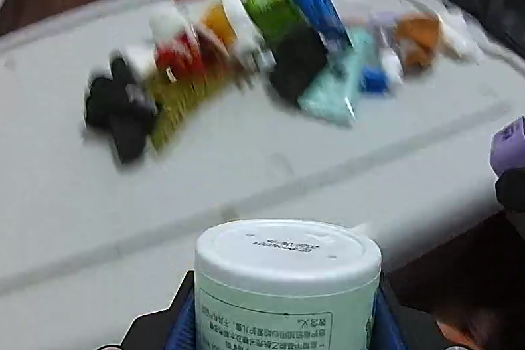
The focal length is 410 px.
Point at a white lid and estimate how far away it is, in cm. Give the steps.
Position in the image: (277, 258)
Opposite edges: (196, 254), (381, 262)
Size in the image = √((381 - 196)² + (262 - 254)²) = 185 px
Actual size ≈ 4.4 cm
Distance = focal length · actual size / size in the image = 410 · 4.4 / 185 = 9.8 cm
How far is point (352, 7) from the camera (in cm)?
46.7
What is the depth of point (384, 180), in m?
0.282
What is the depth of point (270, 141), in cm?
30.8
